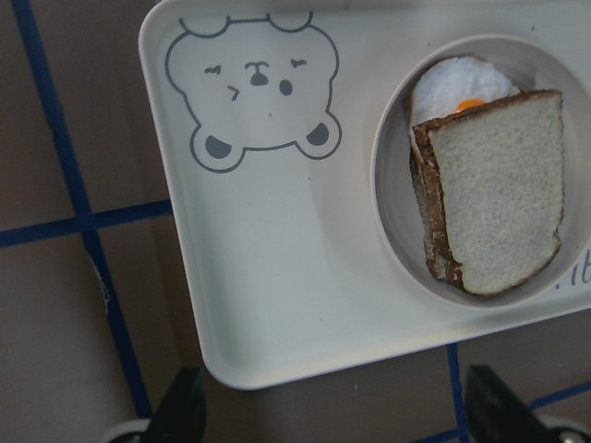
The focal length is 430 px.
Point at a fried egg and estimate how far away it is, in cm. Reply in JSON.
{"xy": [461, 84], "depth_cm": 28.0}
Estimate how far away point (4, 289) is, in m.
0.275
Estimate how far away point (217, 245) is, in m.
0.285
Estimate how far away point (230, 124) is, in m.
0.275
